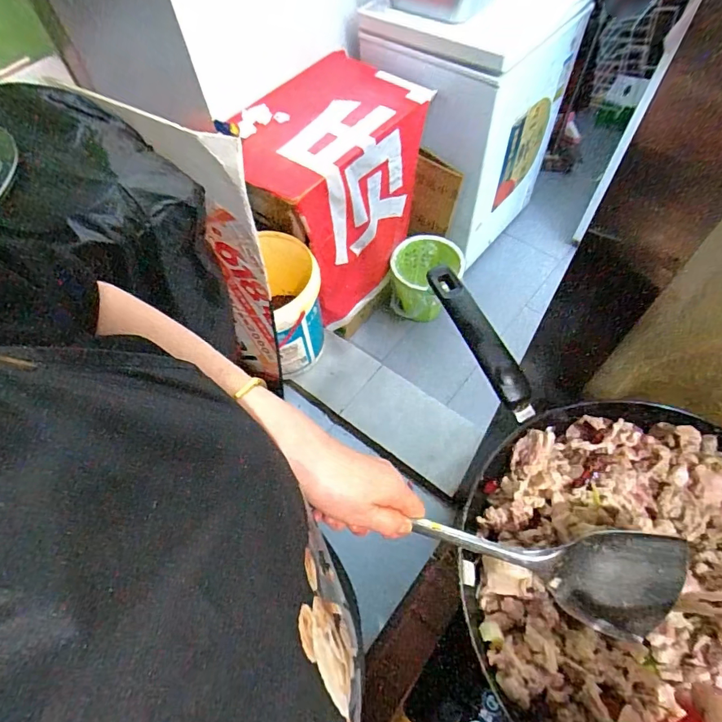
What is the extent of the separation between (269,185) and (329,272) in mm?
302

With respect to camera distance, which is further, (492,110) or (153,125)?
(492,110)

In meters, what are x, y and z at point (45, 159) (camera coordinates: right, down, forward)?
(-0.436, -0.278, 0.625)

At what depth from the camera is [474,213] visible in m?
1.483

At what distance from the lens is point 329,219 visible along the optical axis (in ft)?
3.991

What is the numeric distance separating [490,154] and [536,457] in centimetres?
121.4

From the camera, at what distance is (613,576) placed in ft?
1.140

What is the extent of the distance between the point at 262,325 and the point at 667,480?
0.830 meters

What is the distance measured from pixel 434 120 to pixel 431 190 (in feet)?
0.748

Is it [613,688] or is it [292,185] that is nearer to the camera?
[613,688]

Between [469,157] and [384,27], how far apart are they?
412 millimetres

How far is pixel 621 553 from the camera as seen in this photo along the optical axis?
34.0 centimetres

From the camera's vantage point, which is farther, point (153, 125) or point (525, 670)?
point (153, 125)

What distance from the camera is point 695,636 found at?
1.126 ft

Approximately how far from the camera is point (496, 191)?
1532 mm

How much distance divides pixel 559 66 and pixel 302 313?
1055 mm

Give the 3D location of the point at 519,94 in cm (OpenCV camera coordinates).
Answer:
(44.3, -74.4, 126.3)

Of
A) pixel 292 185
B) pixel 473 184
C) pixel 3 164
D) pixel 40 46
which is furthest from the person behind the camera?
pixel 473 184

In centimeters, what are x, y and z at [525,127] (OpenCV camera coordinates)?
(51.1, -72.6, 140.4)

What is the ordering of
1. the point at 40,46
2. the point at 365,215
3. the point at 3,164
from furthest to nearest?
the point at 365,215 > the point at 40,46 > the point at 3,164

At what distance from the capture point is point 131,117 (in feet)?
2.396

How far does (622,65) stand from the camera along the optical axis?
1996 mm

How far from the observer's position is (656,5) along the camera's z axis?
5.829 feet
